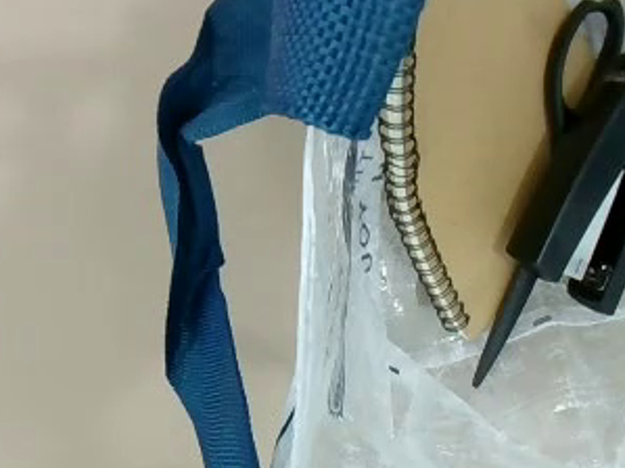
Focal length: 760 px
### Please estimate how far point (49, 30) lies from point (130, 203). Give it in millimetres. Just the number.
91

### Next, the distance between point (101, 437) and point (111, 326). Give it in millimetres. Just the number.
59

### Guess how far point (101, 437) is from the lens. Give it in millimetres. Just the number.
363

